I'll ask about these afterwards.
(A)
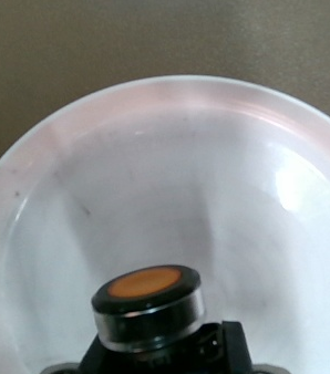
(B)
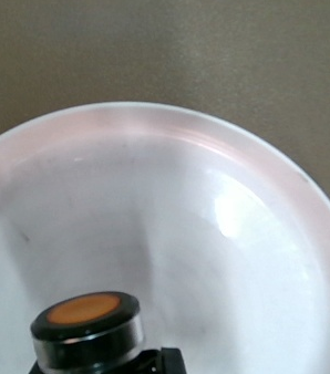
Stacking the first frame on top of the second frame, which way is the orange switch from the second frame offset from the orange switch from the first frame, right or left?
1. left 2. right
1.

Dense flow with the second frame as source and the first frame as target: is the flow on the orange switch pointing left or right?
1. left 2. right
2.

